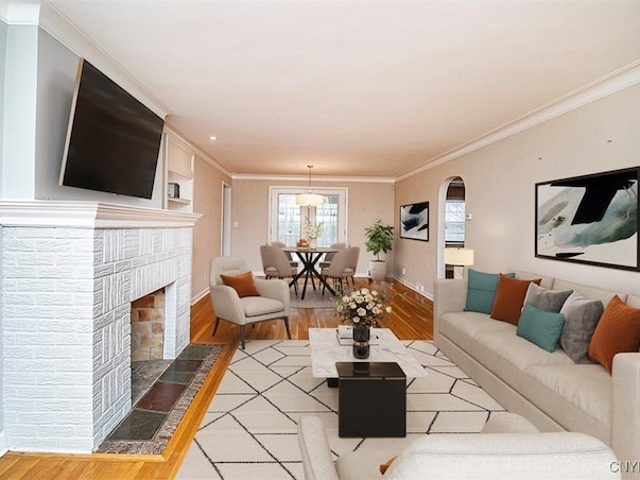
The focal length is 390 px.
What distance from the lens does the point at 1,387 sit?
2170 mm

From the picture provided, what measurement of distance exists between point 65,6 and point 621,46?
3378 millimetres

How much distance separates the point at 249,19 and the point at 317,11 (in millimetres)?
396

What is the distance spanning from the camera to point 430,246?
701 cm

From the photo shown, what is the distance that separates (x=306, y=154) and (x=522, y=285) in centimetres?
397

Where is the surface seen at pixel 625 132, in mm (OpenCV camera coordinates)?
(2288, -807, 2981)

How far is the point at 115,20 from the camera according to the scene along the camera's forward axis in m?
2.27

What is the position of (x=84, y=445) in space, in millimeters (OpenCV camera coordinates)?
(-1364, 1188, 2248)

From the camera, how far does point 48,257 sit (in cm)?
221

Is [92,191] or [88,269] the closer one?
[88,269]

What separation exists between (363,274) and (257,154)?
435cm

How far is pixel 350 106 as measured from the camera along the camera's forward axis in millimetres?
3844

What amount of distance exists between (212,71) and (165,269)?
1.72 meters

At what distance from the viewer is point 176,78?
313 centimetres

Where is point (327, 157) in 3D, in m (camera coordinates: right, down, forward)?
(0.13, -1.40, 6.69)

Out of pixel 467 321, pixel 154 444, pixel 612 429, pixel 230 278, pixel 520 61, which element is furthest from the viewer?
pixel 230 278

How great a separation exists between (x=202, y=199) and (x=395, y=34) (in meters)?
4.72

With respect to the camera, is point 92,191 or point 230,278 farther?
point 230,278

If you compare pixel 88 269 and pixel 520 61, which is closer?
pixel 88 269

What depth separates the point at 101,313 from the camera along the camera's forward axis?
2334mm

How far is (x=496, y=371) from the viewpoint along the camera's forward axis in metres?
2.94

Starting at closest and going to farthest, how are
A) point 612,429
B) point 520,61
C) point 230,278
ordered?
point 612,429 < point 520,61 < point 230,278

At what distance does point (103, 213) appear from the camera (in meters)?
2.27
